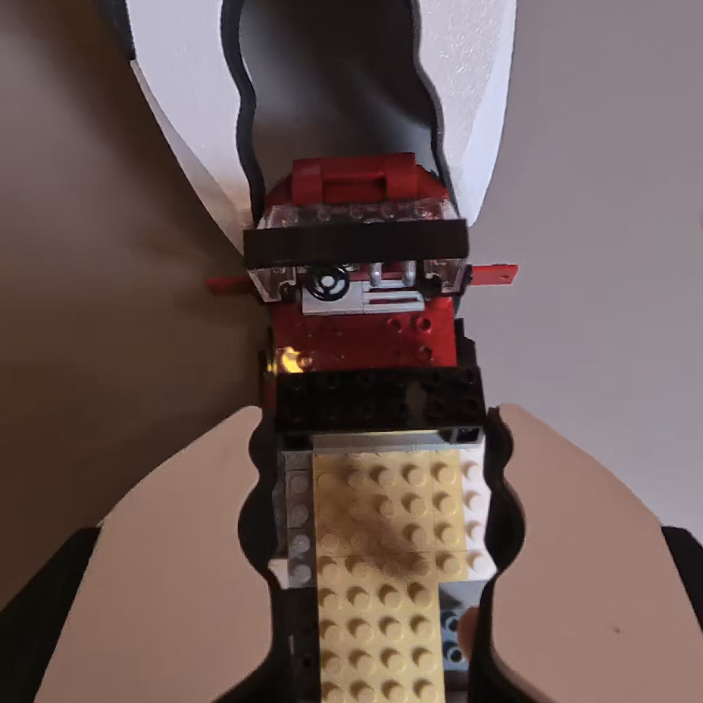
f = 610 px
**Question:** From where this photo was taken, how far away is the point at (357, 638), in millimeters?
**Answer:** 146 millimeters

**Question:** Need the farther of the point at (562, 515) and the point at (489, 643) from the camera.
**Answer:** The point at (562, 515)

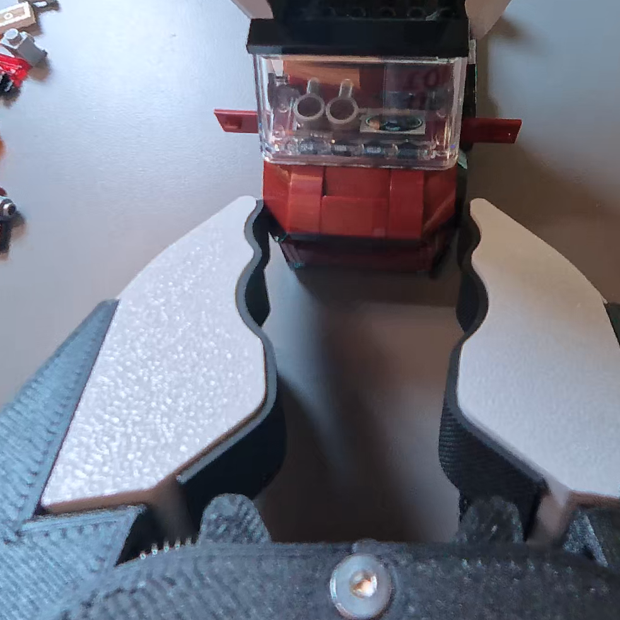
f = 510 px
**Question:** From where this photo was taken, how far away is the point at (386, 500), in millimeters?
**Answer:** 138 millimeters

**Question:** Need the farther of the point at (61, 482) and the point at (422, 514) from the camera.
**Answer:** The point at (422, 514)

